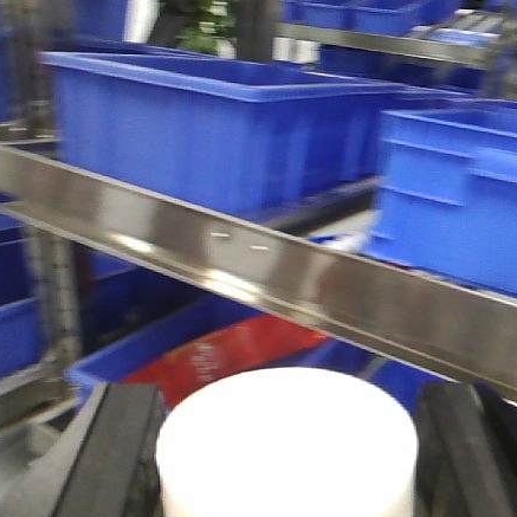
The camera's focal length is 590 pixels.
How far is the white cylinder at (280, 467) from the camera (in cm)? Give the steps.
Real size ~ 4.2 cm
Edges: (159, 467), (413, 467)
Apparent size = 413 - 159 = 254 px
Depth = focal length * real size / apparent size = 590 * 4.2 / 254 = 9.8 cm
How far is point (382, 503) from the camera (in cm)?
9.0
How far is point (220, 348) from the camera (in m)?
1.28
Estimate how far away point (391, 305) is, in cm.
61.7
